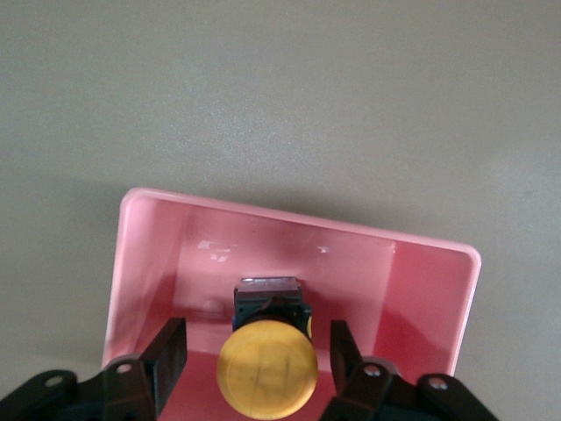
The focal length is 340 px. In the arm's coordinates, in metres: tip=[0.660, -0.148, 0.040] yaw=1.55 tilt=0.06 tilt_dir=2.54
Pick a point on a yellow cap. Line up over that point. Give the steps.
Yellow cap: pixel (267, 361)
Where the gripper would land: (260, 335)
Offset right in the picture ~ 0.004 m
Offset up in the picture ~ 0.007 m, after correcting for the viewing angle (in raw pixels, the point is below the landing spot)
Picture right, in the arm's axes = (cos(yaw), sin(yaw)) = (cos(1.55), sin(1.55)) = (0.021, 1.000)
Picture up, in the arm's axes = (-sin(yaw), cos(yaw)) = (-1.000, 0.021)
Move = offset right * picture right + offset up * picture up = 0.004 * (0.021, 1.000) + 0.007 * (-1.000, 0.021) = (-0.007, 0.004) m
Goal = tip + move = (0.660, -0.148) + (-0.007, 0.004) = (0.653, -0.144) m
Length of the move = sqrt((-0.007)**2 + 0.004**2) = 0.008 m
Already lined up (within 0.02 m)? 0.008 < 0.02, so yes
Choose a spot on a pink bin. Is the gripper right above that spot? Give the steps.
Pink bin: pixel (401, 288)
Where the gripper would land: (260, 335)
Offset right in the picture ~ 0.079 m
Offset up in the picture ~ 0.014 m
Picture right, in the arm's axes = (cos(yaw), sin(yaw)) = (cos(1.55), sin(1.55)) = (0.021, 1.000)
Picture up, in the arm's axes = (-sin(yaw), cos(yaw)) = (-1.000, 0.021)
Move = offset right * picture right + offset up * picture up = 0.079 * (0.021, 1.000) + 0.014 * (-1.000, 0.021) = (-0.012, 0.079) m
Goal = tip + move = (0.660, -0.148) + (-0.012, 0.079) = (0.648, -0.069) m
Length of the move = sqrt((-0.012)**2 + 0.079**2) = 0.080 m
Lined up (within 0.02 m)? 0.080 >= 0.02, so no
